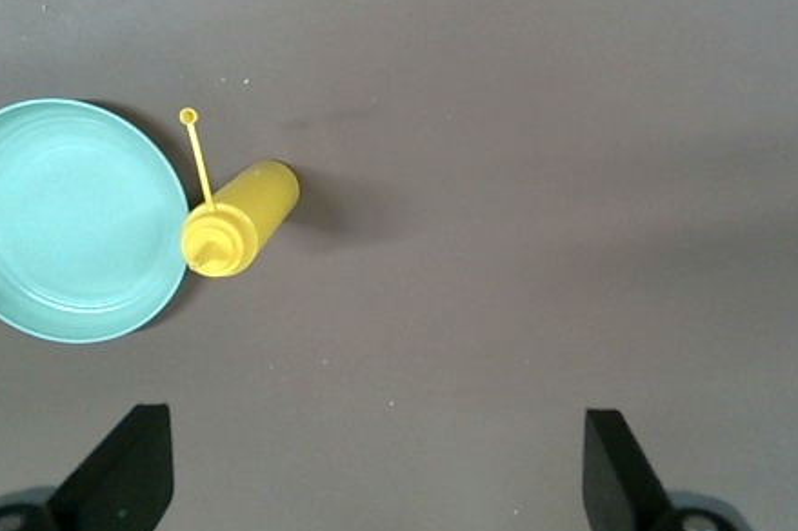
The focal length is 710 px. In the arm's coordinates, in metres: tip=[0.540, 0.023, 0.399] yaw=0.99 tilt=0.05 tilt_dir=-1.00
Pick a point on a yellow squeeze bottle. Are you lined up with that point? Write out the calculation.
Yellow squeeze bottle: at (235, 220)
Spot straight below the gripper: (424, 161)
Error right in the image ≈ -0.113 m
Error up in the image ≈ -0.014 m
Image right, in the arm's axes = (cos(yaw), sin(yaw)) = (cos(0.99), sin(0.99)) = (0.549, 0.836)
Image up, in the arm's axes = (-sin(yaw), cos(yaw)) = (-0.836, 0.549)
Move = error right × image right + error up × image up = -0.113 × (0.549, 0.836) + (-0.014) × (-0.836, 0.549) = (-0.050, -0.102) m
Goal = tip + move = (0.540, 0.023) + (-0.050, -0.102) = (0.490, -0.079) m
Length of the move = √((-0.050)² + (-0.102)²) = 0.114 m
Lined up (within 0.02 m)? 0.114 ≥ 0.02, so no
